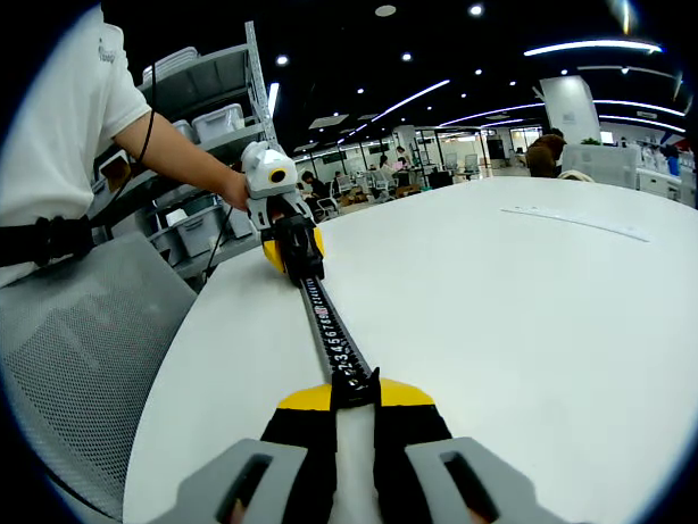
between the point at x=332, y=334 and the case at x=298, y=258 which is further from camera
the case

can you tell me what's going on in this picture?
in an open office, a tape measure is being stretched out over a white table between two grippers, one of them held by a person in a white shirt.

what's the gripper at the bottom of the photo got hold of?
it's holding the end of a tape measure's pulled-out tape.

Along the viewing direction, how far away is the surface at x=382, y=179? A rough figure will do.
17 ft

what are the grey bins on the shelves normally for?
storing things

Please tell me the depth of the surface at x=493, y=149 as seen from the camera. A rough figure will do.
16 ft

